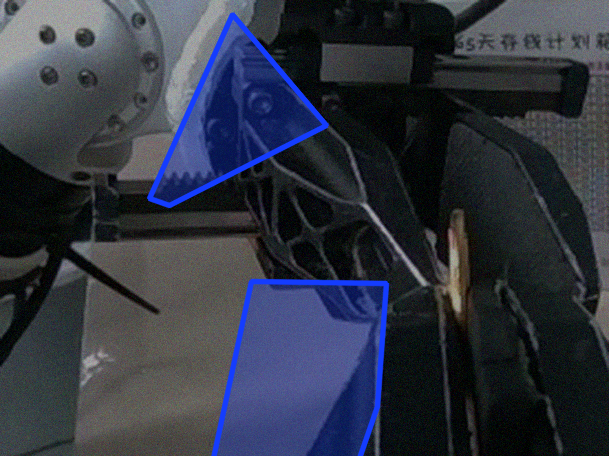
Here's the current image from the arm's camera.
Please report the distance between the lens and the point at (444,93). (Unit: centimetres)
I'd say 17.0 cm.

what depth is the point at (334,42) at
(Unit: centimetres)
16.5 cm or so.

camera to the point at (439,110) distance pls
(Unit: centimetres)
That's 17.0 cm.

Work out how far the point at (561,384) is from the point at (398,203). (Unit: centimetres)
Close to 5.7 cm.

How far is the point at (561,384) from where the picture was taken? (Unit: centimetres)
It's about 6.9 cm away.

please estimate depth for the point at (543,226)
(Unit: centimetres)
Depth: 12.5 cm.

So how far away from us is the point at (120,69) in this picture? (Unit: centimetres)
I'd say 25.9 cm.

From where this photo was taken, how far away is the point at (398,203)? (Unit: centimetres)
Roughly 12.3 cm from the viewpoint.

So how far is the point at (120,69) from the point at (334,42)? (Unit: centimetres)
It comes to 11.1 cm.

